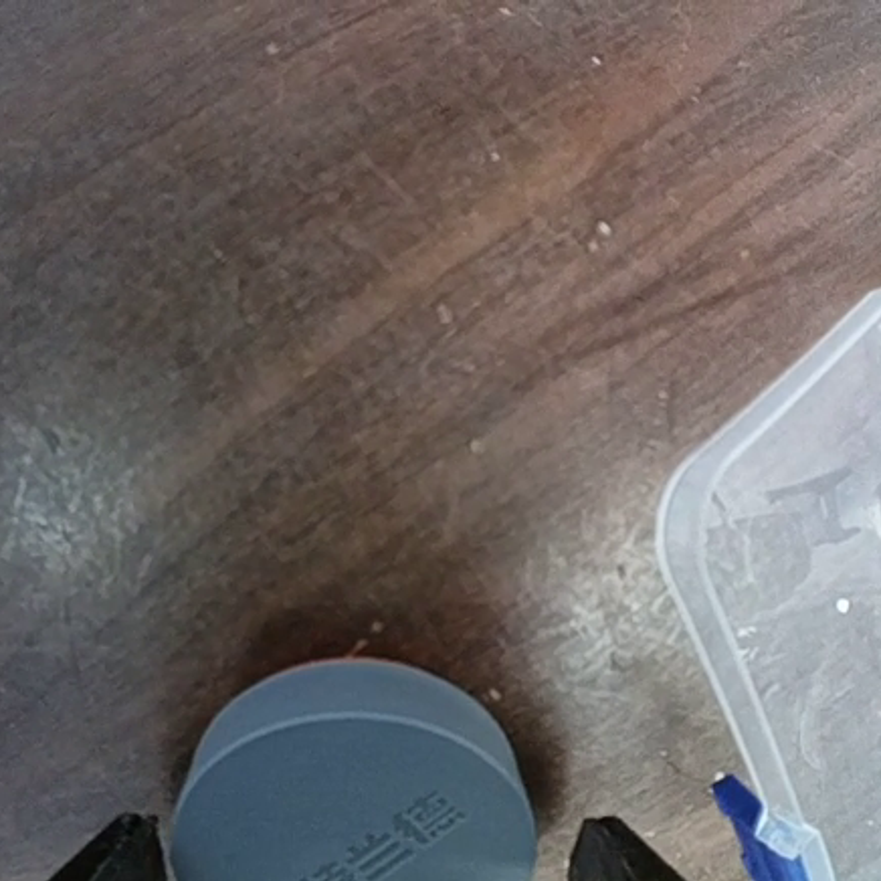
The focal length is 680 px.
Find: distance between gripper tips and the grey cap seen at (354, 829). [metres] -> About 0.016 metres from the grey cap seen at (354, 829).
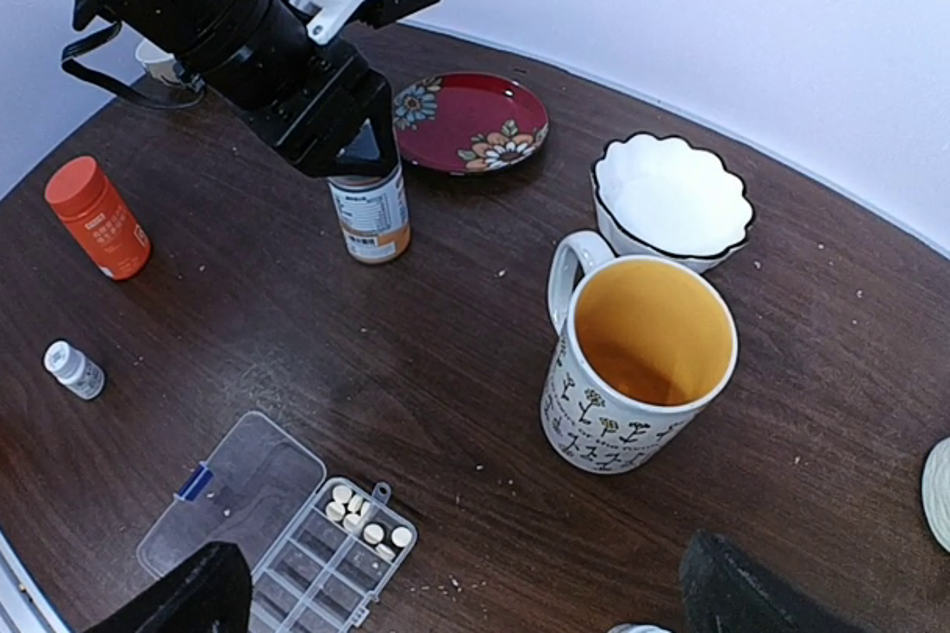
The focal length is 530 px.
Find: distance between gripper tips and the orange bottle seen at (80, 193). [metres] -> About 0.396 metres from the orange bottle seen at (80, 193).
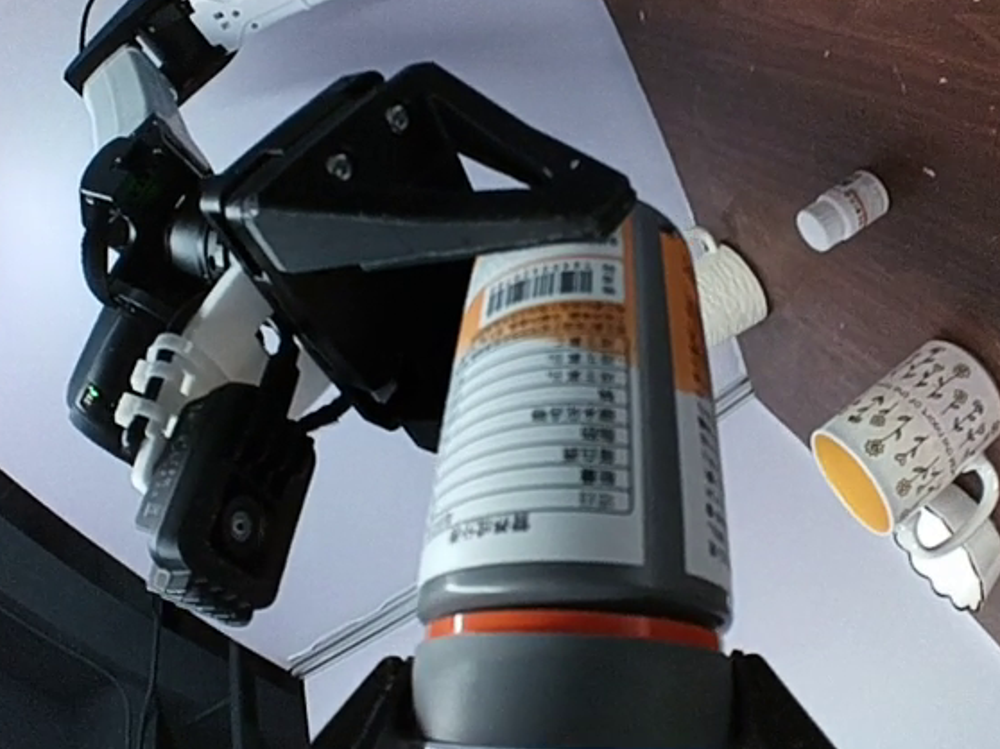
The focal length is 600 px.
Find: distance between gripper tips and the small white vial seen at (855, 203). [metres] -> About 0.345 metres from the small white vial seen at (855, 203).
